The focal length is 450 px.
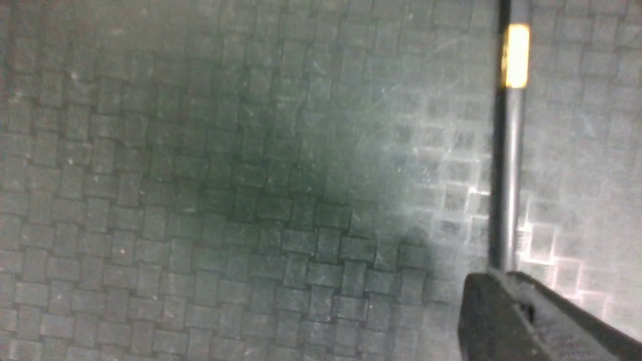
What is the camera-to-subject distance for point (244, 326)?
6.50 inches

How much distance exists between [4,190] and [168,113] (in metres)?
0.07

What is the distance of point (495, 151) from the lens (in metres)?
0.16

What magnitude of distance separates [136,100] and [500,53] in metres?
0.13

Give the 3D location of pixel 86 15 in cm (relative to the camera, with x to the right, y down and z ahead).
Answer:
(-8.7, -6.2, 16.2)

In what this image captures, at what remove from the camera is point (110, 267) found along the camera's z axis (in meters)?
0.17

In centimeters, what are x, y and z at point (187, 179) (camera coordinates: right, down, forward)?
(-5.1, -0.3, 16.3)

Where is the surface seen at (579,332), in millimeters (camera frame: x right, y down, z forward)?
(46, 27, 85)

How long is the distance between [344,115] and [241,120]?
36mm

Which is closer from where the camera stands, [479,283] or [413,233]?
[479,283]

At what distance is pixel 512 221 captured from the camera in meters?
0.16

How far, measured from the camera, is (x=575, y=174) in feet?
0.52

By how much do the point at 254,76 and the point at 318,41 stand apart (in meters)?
0.03

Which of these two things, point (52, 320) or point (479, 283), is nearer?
point (479, 283)

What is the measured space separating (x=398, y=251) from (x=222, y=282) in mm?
64

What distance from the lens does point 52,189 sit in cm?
16.6

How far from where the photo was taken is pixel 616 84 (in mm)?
155

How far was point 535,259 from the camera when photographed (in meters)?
0.16

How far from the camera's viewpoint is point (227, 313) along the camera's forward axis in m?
0.17

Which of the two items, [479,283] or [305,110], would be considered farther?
[305,110]

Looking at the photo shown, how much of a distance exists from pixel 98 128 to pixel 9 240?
0.05 m
